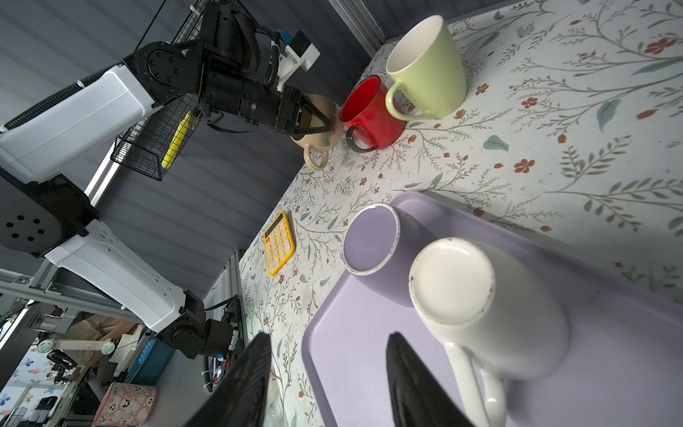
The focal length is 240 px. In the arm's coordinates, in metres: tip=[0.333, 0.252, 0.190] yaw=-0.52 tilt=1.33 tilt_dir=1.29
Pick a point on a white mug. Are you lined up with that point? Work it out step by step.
White mug: pixel (492, 313)
Where the gripper would land if lowered straight down: (482, 397)
Error right in the picture ≈ 0.047 m
Error up in the picture ≈ 0.021 m
Picture right, in the arm's axes = (cos(yaw), sin(yaw)) = (cos(-0.52), sin(-0.52)) = (0.868, -0.497)
Picture up, in the arm's axes = (-sin(yaw), cos(yaw)) = (0.497, 0.868)
Move = error right * picture right + error up * picture up = 0.047 * (0.868, -0.497) + 0.021 * (0.497, 0.868) = (0.051, -0.005) m
New position = tip + move = (0.333, 0.252) + (0.051, -0.005) = (0.384, 0.247) m
Distance to move = sqrt(0.051^2 + (-0.005)^2) = 0.051 m
Lined up (within 0.02 m)? 0.051 >= 0.02, so no
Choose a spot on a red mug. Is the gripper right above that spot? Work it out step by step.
Red mug: pixel (366, 117)
Where the gripper would land if lowered straight down: (482, 397)
Error right in the picture ≈ -0.008 m
Error up in the picture ≈ 0.327 m
Picture right, in the arm's axes = (cos(yaw), sin(yaw)) = (cos(-0.52), sin(-0.52)) = (0.868, -0.497)
Picture up, in the arm's axes = (-sin(yaw), cos(yaw)) = (0.497, 0.868)
Move = error right * picture right + error up * picture up = -0.008 * (0.868, -0.497) + 0.327 * (0.497, 0.868) = (0.156, 0.288) m
New position = tip + move = (0.333, 0.252) + (0.156, 0.288) = (0.489, 0.540) m
Distance to move = sqrt(0.156^2 + 0.288^2) = 0.328 m
Lined up (within 0.02 m)? 0.328 >= 0.02, so no
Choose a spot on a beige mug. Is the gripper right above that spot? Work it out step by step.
Beige mug: pixel (318, 143)
Where the gripper would land if lowered straight down: (482, 397)
Error right in the picture ≈ -0.109 m
Error up in the picture ≈ 0.366 m
Picture right, in the arm's axes = (cos(yaw), sin(yaw)) = (cos(-0.52), sin(-0.52)) = (0.868, -0.497)
Picture up, in the arm's axes = (-sin(yaw), cos(yaw)) = (0.497, 0.868)
Move = error right * picture right + error up * picture up = -0.109 * (0.868, -0.497) + 0.366 * (0.497, 0.868) = (0.087, 0.372) m
New position = tip + move = (0.333, 0.252) + (0.087, 0.372) = (0.420, 0.624) m
Distance to move = sqrt(0.087^2 + 0.372^2) = 0.382 m
Lined up (within 0.02 m)? 0.382 >= 0.02, so no
